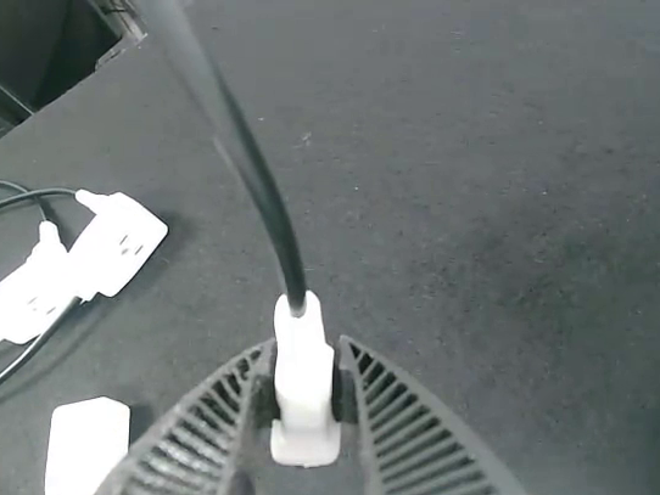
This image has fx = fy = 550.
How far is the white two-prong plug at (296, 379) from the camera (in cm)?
12.5
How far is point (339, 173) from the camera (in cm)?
27.8
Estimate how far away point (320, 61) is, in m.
0.310
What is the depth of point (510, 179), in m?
0.247
